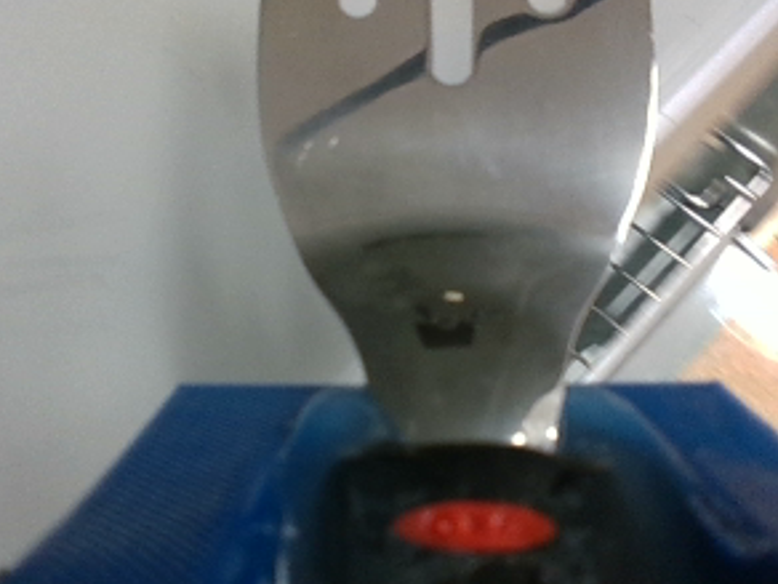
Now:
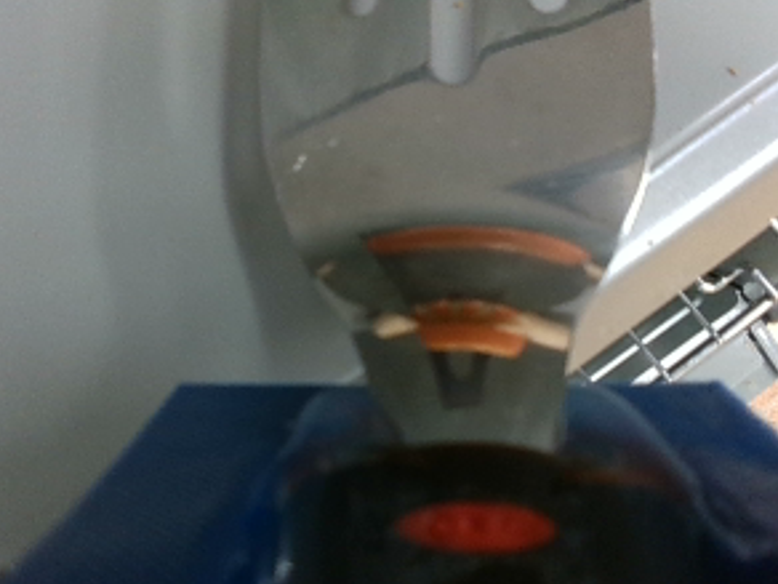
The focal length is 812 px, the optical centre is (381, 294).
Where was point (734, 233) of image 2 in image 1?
[704, 108]
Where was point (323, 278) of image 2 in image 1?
moved
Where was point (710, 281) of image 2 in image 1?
[696, 196]
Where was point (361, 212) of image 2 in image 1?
moved
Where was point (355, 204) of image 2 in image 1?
moved
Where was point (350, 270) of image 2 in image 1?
moved
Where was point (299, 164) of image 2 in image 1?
moved
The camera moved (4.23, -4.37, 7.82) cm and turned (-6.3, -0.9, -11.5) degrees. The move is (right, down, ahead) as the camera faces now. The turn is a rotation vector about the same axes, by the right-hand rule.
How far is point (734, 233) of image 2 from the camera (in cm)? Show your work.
Same point in image 1: (704, 108)
Lens distortion: small
Without the rotation = (704, 108) rotated by (6.3, 0.9, 11.5) degrees = (769, 83)
Parallax in y = 83 - 233 = -150 px
Pixels from centre = 83 - 294 = -211 px
Depth = (focal length * move down - pixels from centre * move ahead) / parallax = (812 * (-4.37) - (-211) * 7.82) / (-150) = (-3548.44 - (-1650.02)) / (-150) = -1898.42 / (-150) = 12.7 cm
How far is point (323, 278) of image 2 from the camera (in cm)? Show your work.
Same point in image 1: it moved, so can't triangulate
Depth by eye ≈ 9.6 cm
